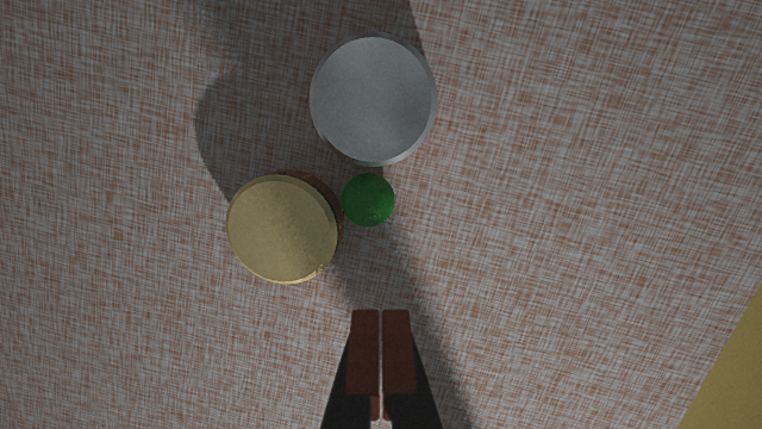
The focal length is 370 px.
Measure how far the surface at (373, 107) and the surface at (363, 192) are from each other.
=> About 5.6 cm.
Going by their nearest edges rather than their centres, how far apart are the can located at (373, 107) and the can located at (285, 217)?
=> About 2.9 cm.
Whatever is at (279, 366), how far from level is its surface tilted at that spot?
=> About 0°.
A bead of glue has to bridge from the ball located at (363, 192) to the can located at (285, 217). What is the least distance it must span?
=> About 0.5 cm.
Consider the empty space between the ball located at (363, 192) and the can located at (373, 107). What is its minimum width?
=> About 0.6 cm.
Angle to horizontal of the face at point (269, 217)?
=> About 0°.
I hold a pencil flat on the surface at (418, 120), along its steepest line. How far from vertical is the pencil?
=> About 90°.
